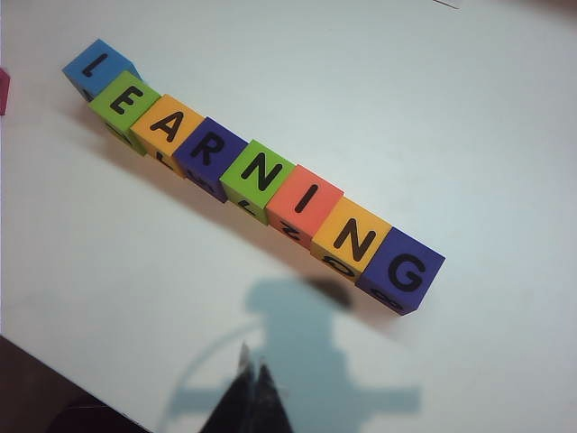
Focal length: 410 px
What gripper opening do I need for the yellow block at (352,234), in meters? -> About 0.050 meters.
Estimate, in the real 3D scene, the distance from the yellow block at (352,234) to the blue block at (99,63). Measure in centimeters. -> Roughly 30.1 centimeters.
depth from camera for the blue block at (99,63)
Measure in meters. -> Roughly 0.410 meters from the viewpoint.
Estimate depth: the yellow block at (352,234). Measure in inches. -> 13.7 inches, roughly.
